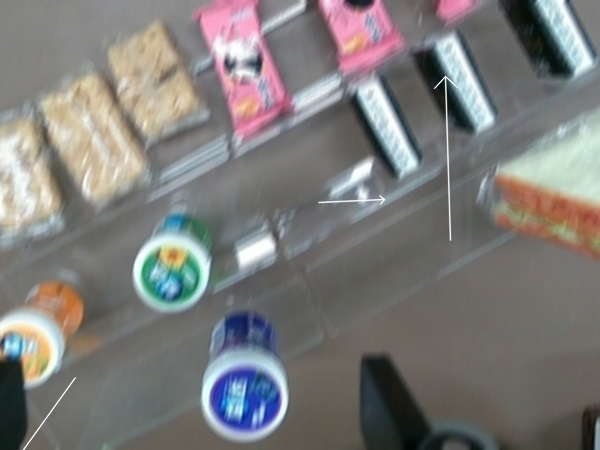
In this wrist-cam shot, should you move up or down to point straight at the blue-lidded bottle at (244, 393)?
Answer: Down
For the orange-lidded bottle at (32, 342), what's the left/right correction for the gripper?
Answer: 14.0 cm to the left
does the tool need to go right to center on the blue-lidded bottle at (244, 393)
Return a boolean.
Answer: True
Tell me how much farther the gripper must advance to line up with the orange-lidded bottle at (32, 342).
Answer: 25.1 cm
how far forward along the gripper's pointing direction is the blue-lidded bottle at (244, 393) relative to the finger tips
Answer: 19.0 cm
